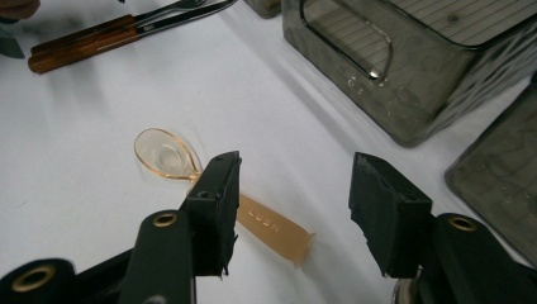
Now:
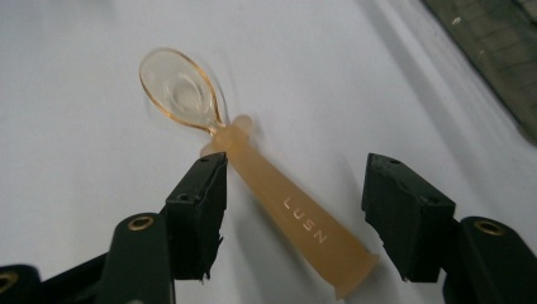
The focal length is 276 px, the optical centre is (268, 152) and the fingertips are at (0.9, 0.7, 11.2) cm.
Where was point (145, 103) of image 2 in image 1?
[138, 170]
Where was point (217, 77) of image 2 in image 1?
[189, 142]
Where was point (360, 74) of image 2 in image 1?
[288, 122]
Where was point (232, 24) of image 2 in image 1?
[194, 104]
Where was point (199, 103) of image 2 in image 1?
[180, 161]
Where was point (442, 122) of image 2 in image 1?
[346, 143]
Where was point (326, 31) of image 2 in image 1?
[260, 98]
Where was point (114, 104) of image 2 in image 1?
[116, 174]
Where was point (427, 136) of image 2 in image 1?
[338, 154]
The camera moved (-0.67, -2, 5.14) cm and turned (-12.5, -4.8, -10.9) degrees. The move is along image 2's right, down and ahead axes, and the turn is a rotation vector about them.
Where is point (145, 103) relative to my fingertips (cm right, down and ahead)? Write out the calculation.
In image 1: (138, 170)
Lens distortion: small
Corrected for the turn = (138, 170) rotated by (12.5, 4.8, 10.9) degrees = (168, 88)
Disparity in x = 168 - 145 = 23 px
Pixels from centre = 168 - 268 = -100 px
Depth = (focal length * move right - pixels from centre * move ahead) / disparity = (276 * (-0.67) - (-100) * 5.14) / 23 = (-184.92 - (-514)) / 23 = 329.08 / 23 = 14.3 cm
Right of the camera = (x - centre x) * depth / focal length = (145 - 268) * 14.3 / 276 = -6.4 cm
Down from the camera = (y - centre y) * depth / focal length = (103 - 152) * 14.3 / 276 = -2.5 cm
Offset = (right, down, depth) - fingertips = (-6.4, -2.5, 14.3) - (0.9, 0.7, 11.2) = (-7.3, -3.2, 3.1) cm
Between the fingers? no
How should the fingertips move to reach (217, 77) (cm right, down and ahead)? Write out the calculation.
In image 1: (189, 142)
Lens distortion: small
Corrected for the turn = (189, 142) rotated by (12.5, 4.8, 10.9) degrees = (220, 68)
Disparity in y = 68 - 77 = -9 px, too small to triangulate
Depth by eye ~ 13.9 cm
Right of the camera = (x - centre x) * depth / focal length = (217 - 268) * 13.9 / 276 = -2.6 cm
Down from the camera = (y - centre y) * depth / focal length = (77 - 152) * 13.9 / 276 = -3.8 cm
Offset = (right, down, depth) - fingertips = (-2.6, -3.8, 13.9) - (0.9, 0.7, 11.2) = (-3.5, -4.5, 2.7) cm
Between the fingers? no
